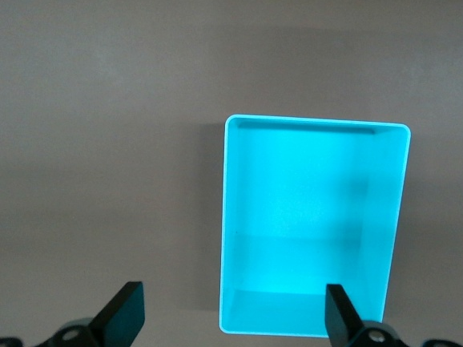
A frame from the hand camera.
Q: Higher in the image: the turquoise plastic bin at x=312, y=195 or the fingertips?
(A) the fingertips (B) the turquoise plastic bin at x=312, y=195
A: (B) the turquoise plastic bin at x=312, y=195
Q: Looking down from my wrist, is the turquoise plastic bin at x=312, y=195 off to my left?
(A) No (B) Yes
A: (A) No
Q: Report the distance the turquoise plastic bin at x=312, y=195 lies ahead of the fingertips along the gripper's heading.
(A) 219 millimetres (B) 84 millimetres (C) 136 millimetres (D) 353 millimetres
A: (D) 353 millimetres
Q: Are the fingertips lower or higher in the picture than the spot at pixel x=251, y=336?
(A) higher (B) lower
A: (A) higher
